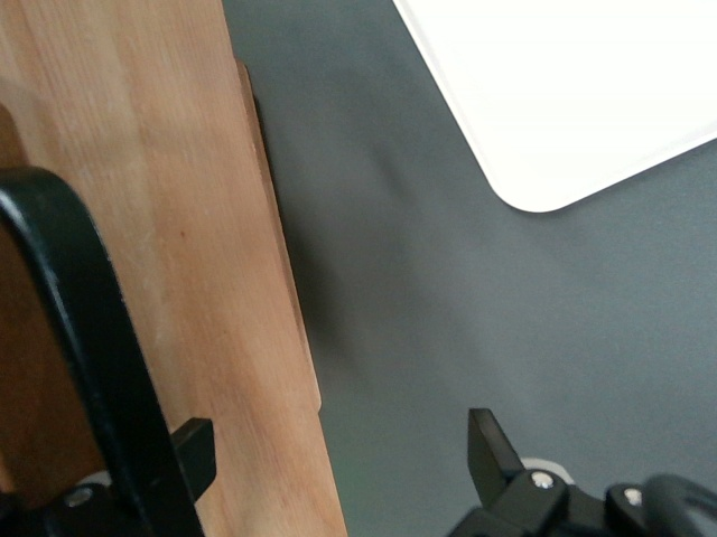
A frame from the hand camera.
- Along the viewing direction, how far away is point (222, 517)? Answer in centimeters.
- ~15.1 centimeters
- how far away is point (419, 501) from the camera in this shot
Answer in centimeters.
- ~43.5 centimeters
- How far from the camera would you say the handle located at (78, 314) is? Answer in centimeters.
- ~7.6 centimeters
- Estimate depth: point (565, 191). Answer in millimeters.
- ~284 millimeters
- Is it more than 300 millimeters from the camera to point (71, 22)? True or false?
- False
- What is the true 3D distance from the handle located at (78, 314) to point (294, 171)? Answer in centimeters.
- ~31.5 centimeters
